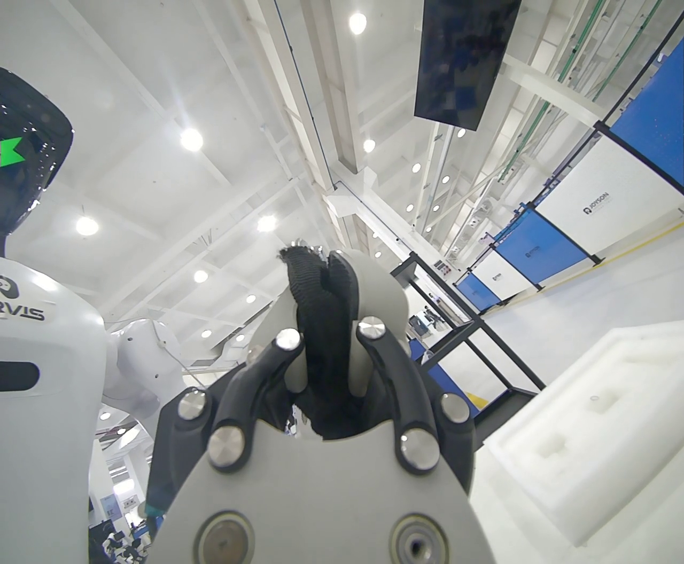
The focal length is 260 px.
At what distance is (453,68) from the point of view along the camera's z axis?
9.025 feet

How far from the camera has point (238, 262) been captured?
5.558 meters

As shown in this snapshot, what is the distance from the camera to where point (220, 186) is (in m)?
4.207

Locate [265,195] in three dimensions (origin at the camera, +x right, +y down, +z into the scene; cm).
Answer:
(-120.8, -145.3, 480.6)

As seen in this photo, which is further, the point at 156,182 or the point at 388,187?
the point at 388,187

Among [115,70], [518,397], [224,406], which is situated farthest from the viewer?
[115,70]

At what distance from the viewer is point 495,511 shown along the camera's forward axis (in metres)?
0.311

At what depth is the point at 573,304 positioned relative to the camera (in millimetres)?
2630

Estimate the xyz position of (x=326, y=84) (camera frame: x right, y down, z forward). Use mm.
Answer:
(-47, -2854, 3764)

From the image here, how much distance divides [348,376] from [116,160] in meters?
4.337

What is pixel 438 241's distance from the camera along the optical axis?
6398 millimetres

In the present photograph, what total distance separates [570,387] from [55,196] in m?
4.712

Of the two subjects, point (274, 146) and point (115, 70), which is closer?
point (115, 70)

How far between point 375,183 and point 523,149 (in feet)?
10.042

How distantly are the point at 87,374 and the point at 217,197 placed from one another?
4585mm

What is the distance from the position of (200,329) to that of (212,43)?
5.623 metres

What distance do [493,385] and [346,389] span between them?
2.728 m

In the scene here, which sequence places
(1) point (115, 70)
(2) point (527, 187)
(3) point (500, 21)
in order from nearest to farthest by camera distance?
1. (3) point (500, 21)
2. (1) point (115, 70)
3. (2) point (527, 187)

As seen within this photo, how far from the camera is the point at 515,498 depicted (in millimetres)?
307

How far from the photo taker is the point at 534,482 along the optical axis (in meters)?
0.264

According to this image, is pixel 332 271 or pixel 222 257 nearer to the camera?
pixel 332 271

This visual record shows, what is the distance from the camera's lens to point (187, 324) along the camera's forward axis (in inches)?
232.04

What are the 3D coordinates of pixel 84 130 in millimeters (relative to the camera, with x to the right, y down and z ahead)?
(-2794, -1628, 2742)
